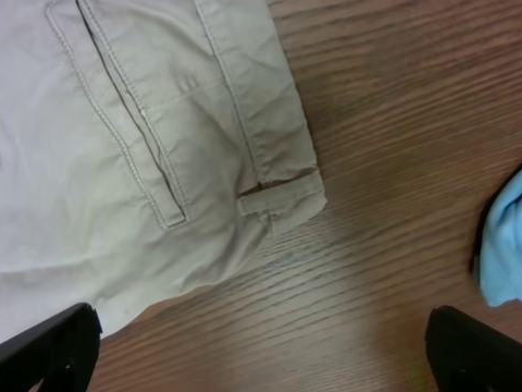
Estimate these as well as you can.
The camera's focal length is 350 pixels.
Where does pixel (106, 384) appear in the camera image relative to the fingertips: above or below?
Below
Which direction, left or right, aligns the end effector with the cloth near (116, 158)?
left
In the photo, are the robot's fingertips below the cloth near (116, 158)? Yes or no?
Yes
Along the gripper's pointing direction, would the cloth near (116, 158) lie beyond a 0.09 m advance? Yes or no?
Yes
